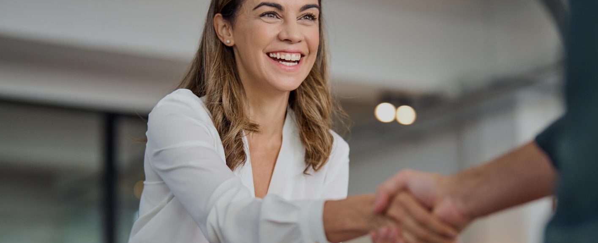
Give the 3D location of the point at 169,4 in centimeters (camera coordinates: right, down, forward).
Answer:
(-82, -74, 484)

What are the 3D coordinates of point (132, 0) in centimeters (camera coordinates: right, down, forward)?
(-103, -75, 476)

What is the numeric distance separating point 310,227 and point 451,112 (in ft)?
14.9

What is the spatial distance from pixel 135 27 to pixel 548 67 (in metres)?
2.62

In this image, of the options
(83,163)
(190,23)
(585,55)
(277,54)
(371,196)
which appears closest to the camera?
(585,55)

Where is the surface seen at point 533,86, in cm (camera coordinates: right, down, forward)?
(159, -24, 510)

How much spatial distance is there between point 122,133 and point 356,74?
1907 mm

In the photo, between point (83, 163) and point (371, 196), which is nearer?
point (371, 196)

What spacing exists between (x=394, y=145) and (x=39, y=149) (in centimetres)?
281

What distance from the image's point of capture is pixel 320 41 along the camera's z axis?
2119mm

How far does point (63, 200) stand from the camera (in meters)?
5.63

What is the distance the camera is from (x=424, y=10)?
5.70 meters

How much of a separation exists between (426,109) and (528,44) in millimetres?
1068

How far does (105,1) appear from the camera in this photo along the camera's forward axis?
4695 millimetres

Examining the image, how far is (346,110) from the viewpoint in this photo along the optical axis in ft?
21.1

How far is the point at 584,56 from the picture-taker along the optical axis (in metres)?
0.67

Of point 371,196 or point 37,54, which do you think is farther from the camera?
point 37,54

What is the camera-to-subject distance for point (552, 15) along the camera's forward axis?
481 cm

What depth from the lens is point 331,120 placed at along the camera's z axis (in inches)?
83.3

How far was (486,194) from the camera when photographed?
1.01 m

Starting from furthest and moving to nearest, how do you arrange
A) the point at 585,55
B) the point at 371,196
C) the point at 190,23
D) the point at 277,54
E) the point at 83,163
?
the point at 83,163 → the point at 190,23 → the point at 277,54 → the point at 371,196 → the point at 585,55

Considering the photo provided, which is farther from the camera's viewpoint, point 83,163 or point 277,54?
point 83,163

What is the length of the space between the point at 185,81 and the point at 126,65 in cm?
346
